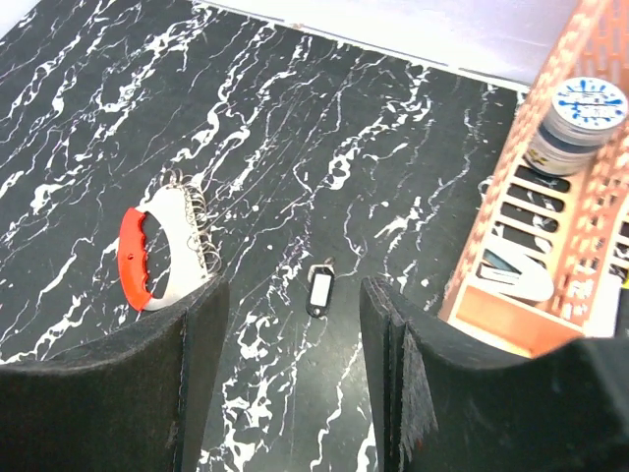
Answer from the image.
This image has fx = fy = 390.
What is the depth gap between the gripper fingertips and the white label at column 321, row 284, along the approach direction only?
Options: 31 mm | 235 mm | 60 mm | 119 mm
119 mm
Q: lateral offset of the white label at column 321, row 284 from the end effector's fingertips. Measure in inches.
Right: 0.6 in.
